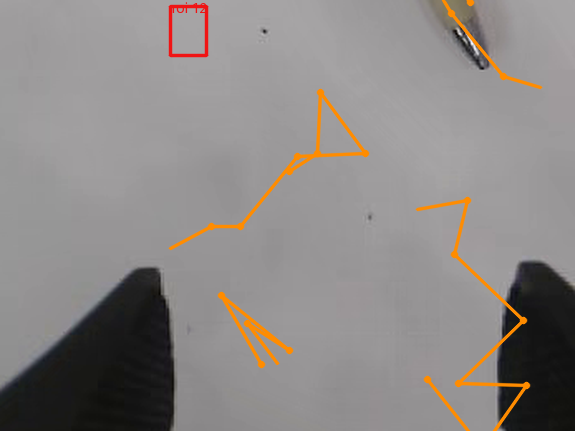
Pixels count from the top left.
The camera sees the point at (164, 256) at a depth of 27.2 cm.
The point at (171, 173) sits 26.2 cm from the camera.
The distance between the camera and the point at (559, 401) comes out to 9.5 cm.
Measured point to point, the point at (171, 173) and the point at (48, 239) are 4.6 cm apart.
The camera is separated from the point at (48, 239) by 27.3 cm.
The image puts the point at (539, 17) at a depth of 23.9 cm.
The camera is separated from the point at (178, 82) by 25.3 cm.
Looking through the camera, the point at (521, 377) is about 11.0 cm away.
